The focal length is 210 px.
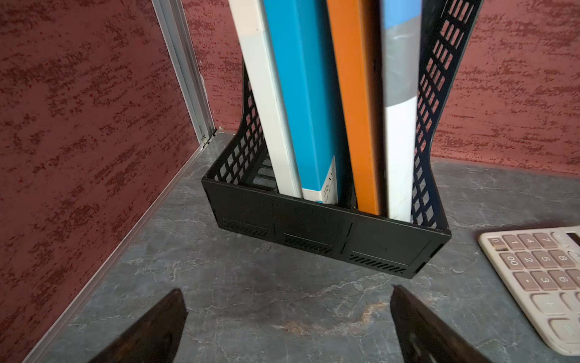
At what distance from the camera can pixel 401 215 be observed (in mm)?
195

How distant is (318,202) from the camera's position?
20.6 cm

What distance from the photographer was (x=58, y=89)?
8.88 inches

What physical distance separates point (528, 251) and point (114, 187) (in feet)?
1.809

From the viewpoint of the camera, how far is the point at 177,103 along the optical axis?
1.332ft

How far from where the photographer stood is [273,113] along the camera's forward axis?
0.164 meters

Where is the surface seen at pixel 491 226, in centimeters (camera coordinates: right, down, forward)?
(28.2, 5.9, 29.3)

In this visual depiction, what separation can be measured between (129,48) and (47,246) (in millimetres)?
265

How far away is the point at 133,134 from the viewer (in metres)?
0.323

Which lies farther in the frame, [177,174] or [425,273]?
[177,174]

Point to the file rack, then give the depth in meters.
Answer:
[326,230], 0.227 meters

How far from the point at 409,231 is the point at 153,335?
0.650 ft

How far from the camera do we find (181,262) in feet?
0.842

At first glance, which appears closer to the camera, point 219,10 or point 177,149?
point 219,10

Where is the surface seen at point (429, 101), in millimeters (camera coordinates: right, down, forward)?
(199, -107, 298)

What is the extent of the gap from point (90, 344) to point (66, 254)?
0.388ft

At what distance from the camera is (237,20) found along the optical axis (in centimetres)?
13.2

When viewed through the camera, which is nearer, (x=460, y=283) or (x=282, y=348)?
(x=282, y=348)
